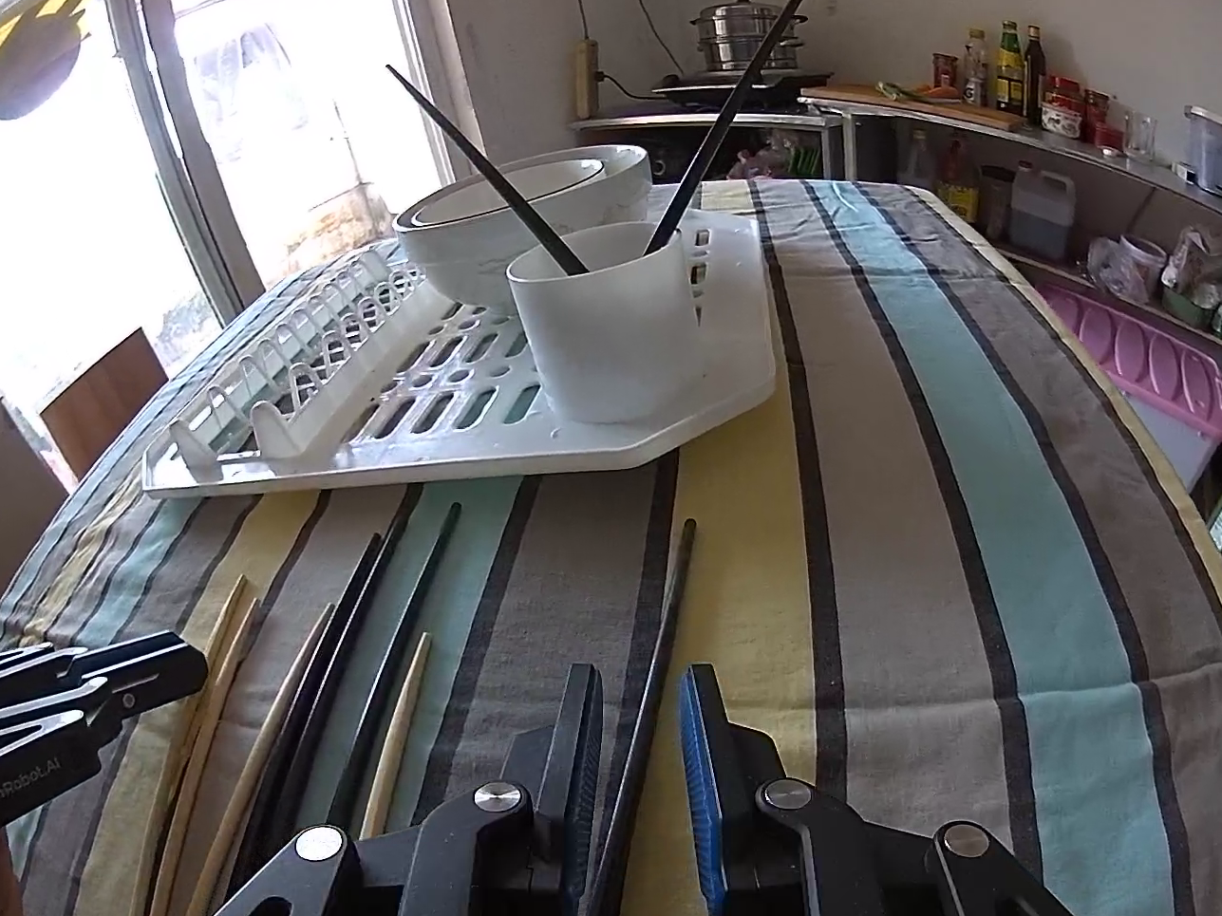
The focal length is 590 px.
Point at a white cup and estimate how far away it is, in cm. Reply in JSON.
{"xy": [616, 339], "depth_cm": 19.8}
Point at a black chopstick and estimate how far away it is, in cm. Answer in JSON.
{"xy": [557, 253], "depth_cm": 22.0}
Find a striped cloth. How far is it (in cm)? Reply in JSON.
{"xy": [959, 583], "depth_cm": 16.3}
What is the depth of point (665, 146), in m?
1.327
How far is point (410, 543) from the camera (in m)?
0.212
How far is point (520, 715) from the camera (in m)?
0.157
